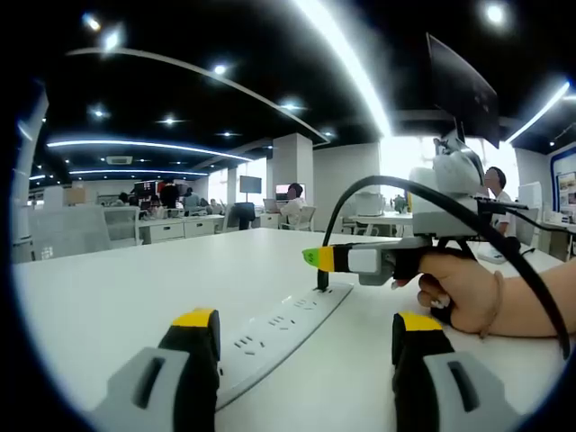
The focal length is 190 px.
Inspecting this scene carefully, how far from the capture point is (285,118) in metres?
3.77

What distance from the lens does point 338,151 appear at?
5140 millimetres

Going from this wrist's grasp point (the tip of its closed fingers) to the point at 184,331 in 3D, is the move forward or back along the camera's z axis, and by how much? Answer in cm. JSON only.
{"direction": "back", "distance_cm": 4.8}

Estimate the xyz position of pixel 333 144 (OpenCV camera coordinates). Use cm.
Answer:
(89.5, -223.2, 513.6)

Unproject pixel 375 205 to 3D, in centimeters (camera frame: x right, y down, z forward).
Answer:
(85.7, -18.8, 210.8)

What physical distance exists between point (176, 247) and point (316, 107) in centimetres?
371.9

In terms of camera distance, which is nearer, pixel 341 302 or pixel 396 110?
pixel 341 302

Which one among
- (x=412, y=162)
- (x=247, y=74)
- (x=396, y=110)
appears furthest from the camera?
(x=412, y=162)

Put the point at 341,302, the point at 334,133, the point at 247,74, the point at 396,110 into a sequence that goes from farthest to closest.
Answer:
1. the point at 334,133
2. the point at 396,110
3. the point at 247,74
4. the point at 341,302

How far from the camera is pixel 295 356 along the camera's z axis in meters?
0.12

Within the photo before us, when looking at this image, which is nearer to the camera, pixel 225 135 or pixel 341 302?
pixel 341 302

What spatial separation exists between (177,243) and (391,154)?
4931 millimetres

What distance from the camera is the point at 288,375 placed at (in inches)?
3.85

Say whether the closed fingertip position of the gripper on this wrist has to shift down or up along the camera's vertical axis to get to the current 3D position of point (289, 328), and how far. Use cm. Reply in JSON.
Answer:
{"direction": "down", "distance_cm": 4.7}

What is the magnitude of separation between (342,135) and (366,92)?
2387mm

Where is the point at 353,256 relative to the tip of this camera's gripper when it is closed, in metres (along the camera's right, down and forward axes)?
(0.051, -0.017, 0.050)

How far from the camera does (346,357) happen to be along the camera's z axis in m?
0.11

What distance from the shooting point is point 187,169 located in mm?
5562

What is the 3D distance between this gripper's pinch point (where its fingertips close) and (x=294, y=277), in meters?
0.17

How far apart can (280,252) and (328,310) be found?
0.923 feet

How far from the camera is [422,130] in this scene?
3565mm

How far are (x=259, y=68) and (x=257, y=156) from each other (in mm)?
3935

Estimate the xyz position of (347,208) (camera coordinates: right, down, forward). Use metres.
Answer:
(1.185, -0.348, 4.870)

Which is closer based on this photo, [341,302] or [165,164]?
[341,302]

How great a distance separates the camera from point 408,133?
381.4cm

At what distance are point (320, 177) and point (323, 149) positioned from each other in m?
0.87

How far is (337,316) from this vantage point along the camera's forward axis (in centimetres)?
17.6
